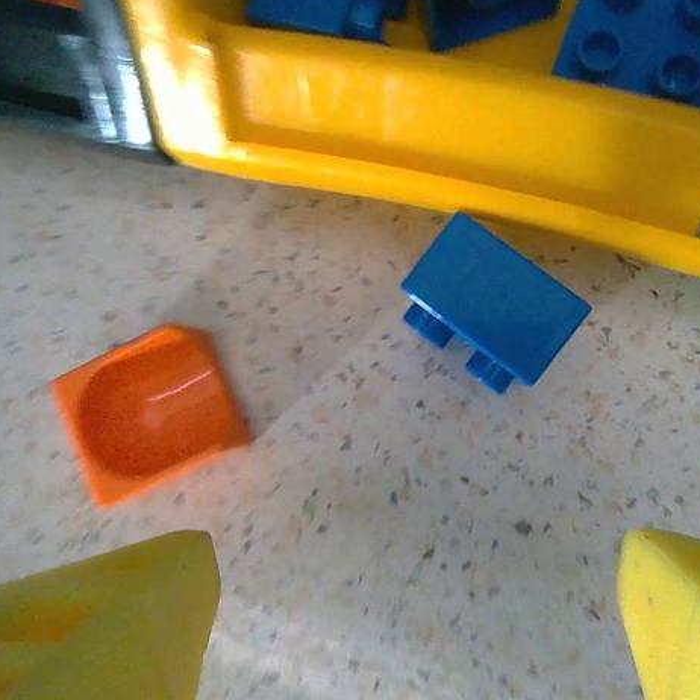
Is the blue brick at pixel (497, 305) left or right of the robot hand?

Right

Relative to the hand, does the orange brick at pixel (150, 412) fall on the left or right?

Left

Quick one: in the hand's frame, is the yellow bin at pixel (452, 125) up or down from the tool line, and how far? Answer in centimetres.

6.1 cm up

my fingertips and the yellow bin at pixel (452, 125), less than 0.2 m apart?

Yes

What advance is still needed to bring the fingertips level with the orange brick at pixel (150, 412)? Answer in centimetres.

Approximately 4.7 cm

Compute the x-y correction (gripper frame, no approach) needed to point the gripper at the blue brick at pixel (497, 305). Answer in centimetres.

1.5 cm right; 2.9 cm up

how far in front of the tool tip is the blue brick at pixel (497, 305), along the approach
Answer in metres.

Approximately 0.034 m

